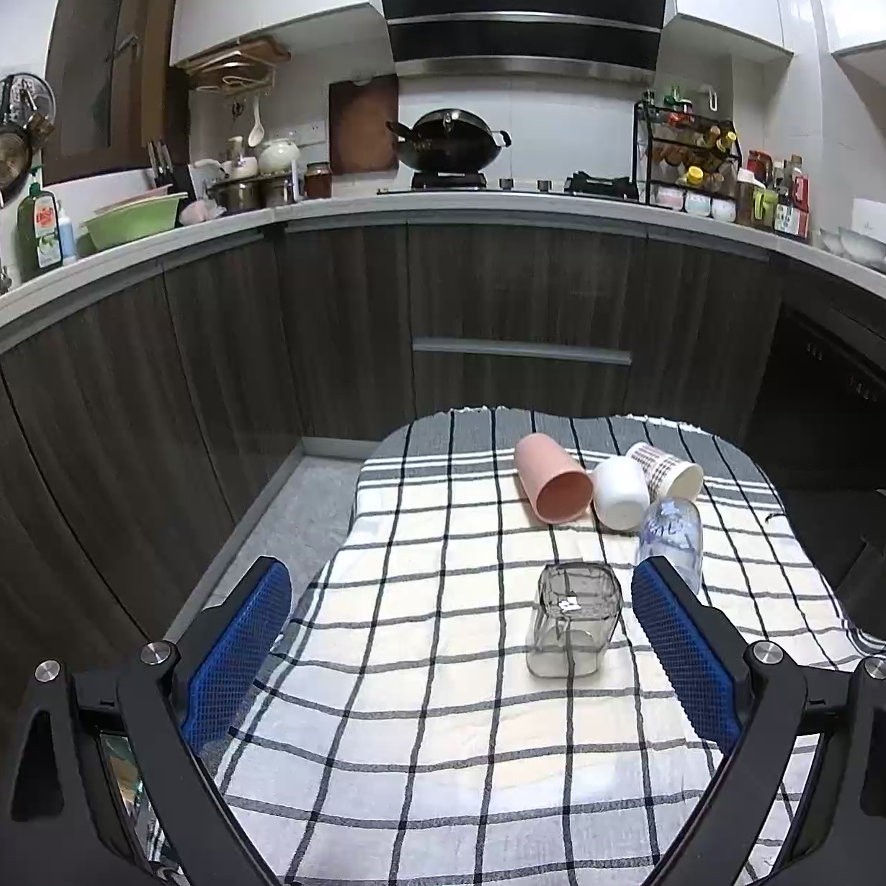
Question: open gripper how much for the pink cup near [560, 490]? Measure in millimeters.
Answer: It's about 68 mm across.

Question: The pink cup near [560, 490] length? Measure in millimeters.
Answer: About 118 mm.

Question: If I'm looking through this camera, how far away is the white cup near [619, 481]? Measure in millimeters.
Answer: About 480 mm.

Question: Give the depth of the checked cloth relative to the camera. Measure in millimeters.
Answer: 280 mm, roughly.

